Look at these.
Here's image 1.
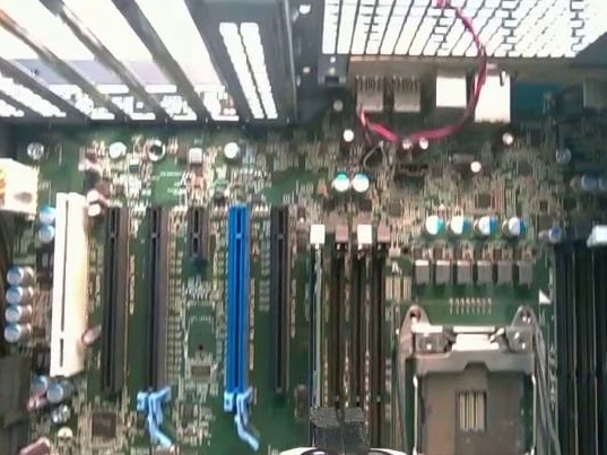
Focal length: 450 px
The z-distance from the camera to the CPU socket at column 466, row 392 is 21.4 cm.
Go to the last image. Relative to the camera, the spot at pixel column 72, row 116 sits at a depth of 22.3 cm.
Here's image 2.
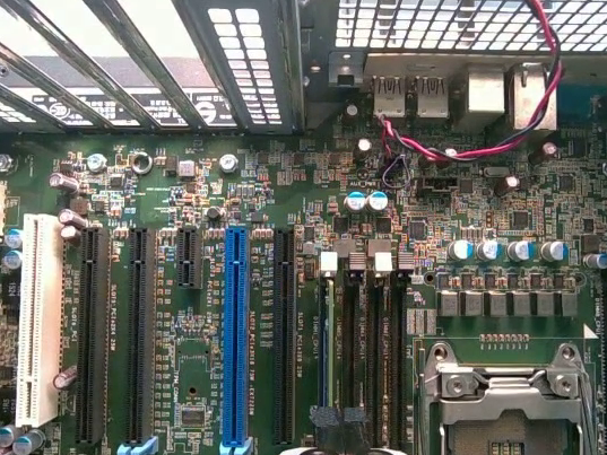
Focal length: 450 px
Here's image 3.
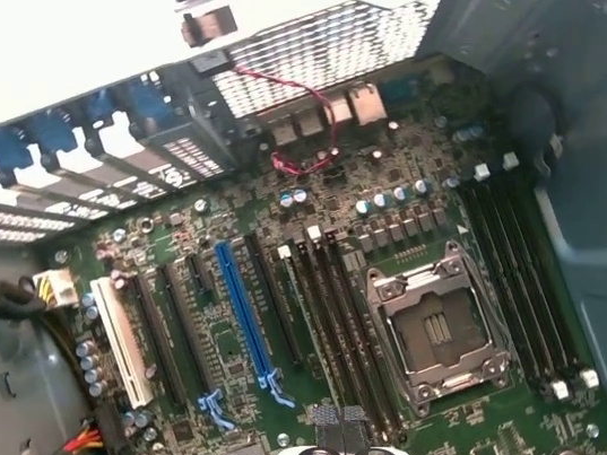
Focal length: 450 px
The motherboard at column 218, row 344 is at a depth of 29.6 cm.
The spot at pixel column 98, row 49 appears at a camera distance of 15.5 cm.
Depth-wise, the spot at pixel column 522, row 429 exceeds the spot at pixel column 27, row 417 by 3.8 cm.
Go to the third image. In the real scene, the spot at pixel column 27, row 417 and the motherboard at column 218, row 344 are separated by 11.3 cm, point to point.
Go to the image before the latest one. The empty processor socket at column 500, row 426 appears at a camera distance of 18.3 cm.
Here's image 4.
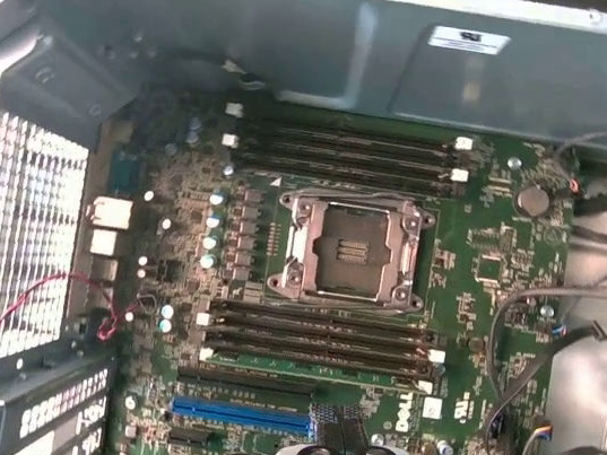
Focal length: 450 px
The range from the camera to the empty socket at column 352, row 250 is 29.3 cm.
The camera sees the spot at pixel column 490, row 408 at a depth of 28.4 cm.
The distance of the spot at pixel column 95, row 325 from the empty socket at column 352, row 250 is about 17.4 cm.
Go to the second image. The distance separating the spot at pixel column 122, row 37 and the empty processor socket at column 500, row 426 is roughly 19.9 cm.
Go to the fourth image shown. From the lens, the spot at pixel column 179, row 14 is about 21.2 cm away.
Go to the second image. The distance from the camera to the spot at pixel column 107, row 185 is 20.1 cm.
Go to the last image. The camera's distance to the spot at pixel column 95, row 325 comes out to 28.8 cm.
